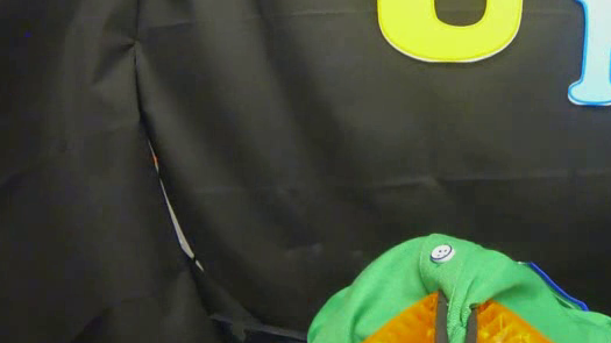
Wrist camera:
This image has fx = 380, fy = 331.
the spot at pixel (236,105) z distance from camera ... 73.3 cm
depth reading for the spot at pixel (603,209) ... 65.4 cm
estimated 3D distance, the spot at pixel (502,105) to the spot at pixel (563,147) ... 17.1 cm
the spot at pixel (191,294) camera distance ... 82.9 cm
